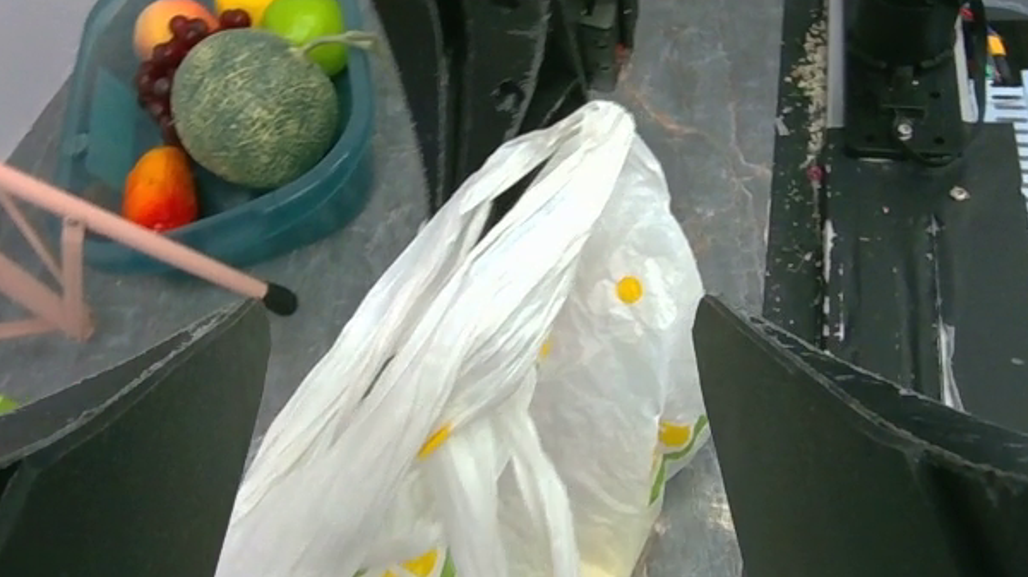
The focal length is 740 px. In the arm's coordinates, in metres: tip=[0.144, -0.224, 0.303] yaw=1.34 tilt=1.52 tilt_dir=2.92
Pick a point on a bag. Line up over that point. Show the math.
Bag: at (485, 434)
Spot straight below the gripper: (537, 412)
Offset right in the image ≈ -0.012 m
Offset up in the image ≈ -0.006 m
Image right, in the arm's axes = (cos(yaw), sin(yaw)) = (cos(1.34), sin(1.34)) = (0.229, 0.973)
Image up, in the arm's axes = (-sin(yaw), cos(yaw)) = (-0.973, 0.229)
Move = offset right × image right + offset up × image up = -0.012 × (0.229, 0.973) + (-0.006) × (-0.973, 0.229) = (0.003, -0.013) m
Goal = tip + move = (0.144, -0.224) + (0.003, -0.013) = (0.147, -0.237) m
Distance to move = √(0.003² + (-0.013)²) = 0.013 m
Lined up to begin with (within 0.02 m)? 0.013 < 0.02, so yes
